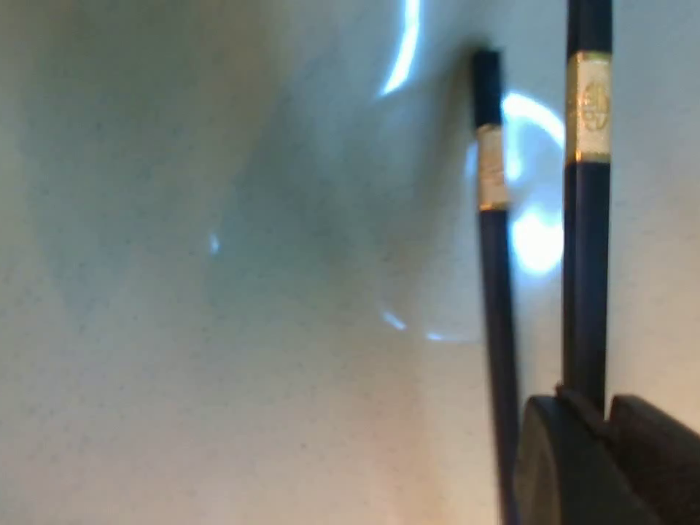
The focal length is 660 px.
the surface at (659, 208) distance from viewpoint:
0.198m
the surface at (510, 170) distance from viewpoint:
0.190m
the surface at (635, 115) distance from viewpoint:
0.190m
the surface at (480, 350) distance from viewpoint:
0.204m
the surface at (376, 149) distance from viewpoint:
0.184m
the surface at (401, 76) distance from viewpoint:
0.180m
